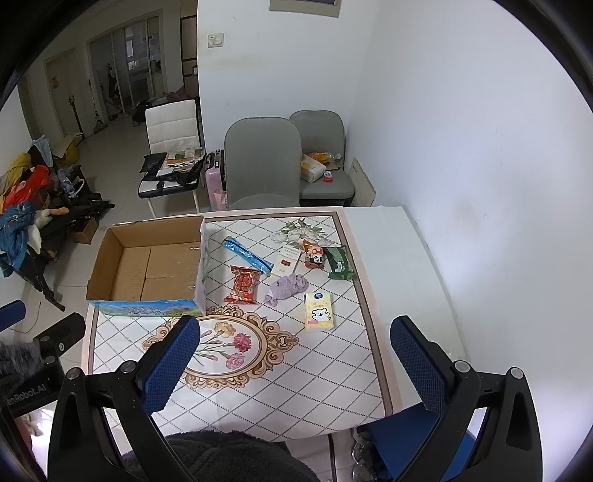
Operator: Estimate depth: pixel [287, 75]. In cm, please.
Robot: 104.4 centimetres
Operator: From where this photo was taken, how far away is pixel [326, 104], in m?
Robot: 1.212 metres
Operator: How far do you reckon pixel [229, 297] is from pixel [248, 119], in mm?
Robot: 798 millimetres
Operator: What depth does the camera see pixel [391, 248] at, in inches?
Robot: 28.2 inches
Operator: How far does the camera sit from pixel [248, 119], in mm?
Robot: 909 millimetres
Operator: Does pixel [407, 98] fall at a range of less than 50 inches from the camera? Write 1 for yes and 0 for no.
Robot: 1
